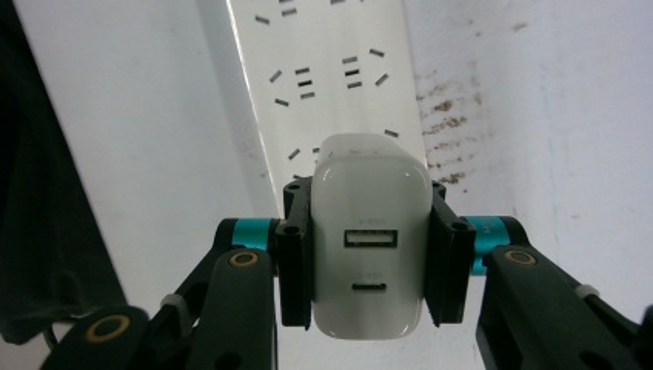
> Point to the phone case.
phone case not visible
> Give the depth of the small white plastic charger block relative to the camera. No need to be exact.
approx. 3 inches
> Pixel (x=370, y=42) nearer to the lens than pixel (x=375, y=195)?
nope
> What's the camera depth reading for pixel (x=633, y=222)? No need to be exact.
approx. 9 inches
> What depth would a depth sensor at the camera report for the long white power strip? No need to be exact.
approx. 7 inches
